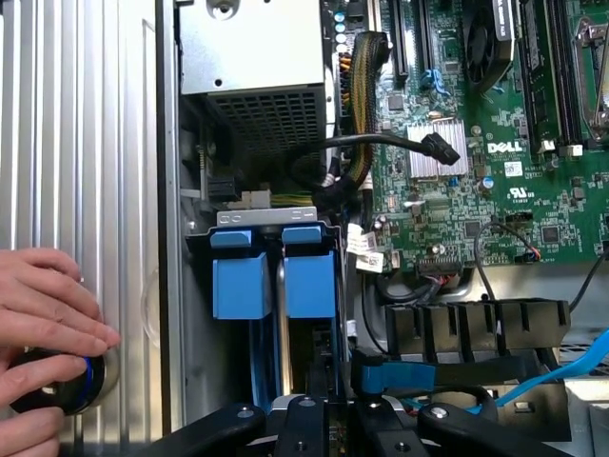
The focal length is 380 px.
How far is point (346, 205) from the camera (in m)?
0.266
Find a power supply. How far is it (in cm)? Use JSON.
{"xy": [250, 57], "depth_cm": 16.3}
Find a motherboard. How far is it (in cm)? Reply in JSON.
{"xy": [494, 143], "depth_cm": 30.0}
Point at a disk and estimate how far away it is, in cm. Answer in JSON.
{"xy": [311, 277], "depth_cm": 16.2}
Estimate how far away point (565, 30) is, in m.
0.298
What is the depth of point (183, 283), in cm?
15.9
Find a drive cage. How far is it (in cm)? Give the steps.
Position in the image: (263, 218)
Endpoints: (213, 317), (344, 287)
Size in pixels = √((344 − 213)² + (317 − 287)²) = 134 px
True size ≈ 5.9 cm
Depth = focal length × true size / size in pixels = 380 × 5.9 / 134 = 16.7 cm
